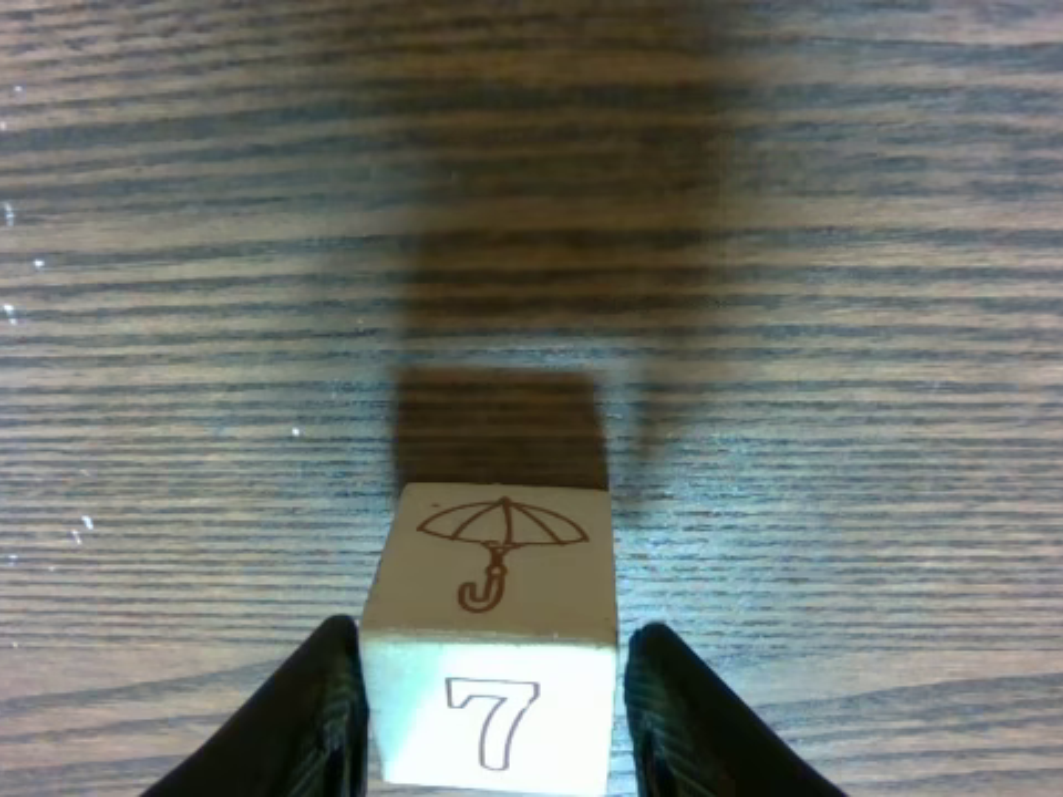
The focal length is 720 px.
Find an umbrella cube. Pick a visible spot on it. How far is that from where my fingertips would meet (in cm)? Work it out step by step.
Where the fingertips would meet: at (514, 659), depth ≈ 9.5 cm
Umbrella cube: at (490, 607), depth ≈ 8.5 cm
Ahead = object depth - fingertip depth = 8.5 - 9.5 = -1.0 cm
Right of the fingertips ≈ -0.3 cm
Down from the fingertips ≈ -1.0 cm
Straight-line distance = sqrt(ahead^2 + right^2 + down^2) = sqrt((-1.0)^2 + (-0.3)^2 + (-1.0)^2) = 1.4 cm
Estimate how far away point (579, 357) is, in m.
0.097
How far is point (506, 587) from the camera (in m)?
0.088
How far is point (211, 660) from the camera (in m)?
0.132
